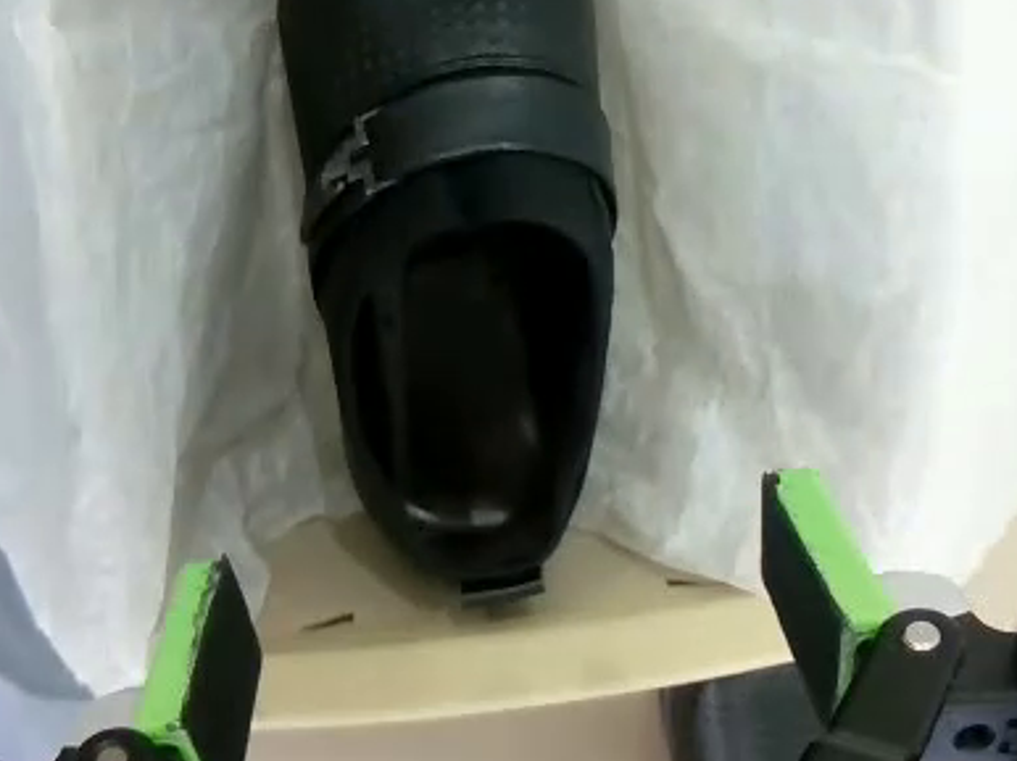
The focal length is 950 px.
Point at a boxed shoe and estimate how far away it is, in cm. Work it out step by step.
Pixel: (446, 111)
Edge pixels: (299, 144), (603, 111)
Size in pixels = sqrt((603 - 299)^2 + (144 - 111)^2) = 306 px
True size: about 7.8 cm
Depth = focal length * true size / size in pixels = 950 * 7.8 / 306 = 24.2 cm
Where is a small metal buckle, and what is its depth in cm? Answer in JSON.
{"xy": [346, 161], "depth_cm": 22.8}
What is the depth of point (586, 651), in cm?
24.5
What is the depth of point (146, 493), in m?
0.212
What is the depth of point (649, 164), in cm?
27.6
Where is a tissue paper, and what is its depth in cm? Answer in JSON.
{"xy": [841, 59], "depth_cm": 22.1}
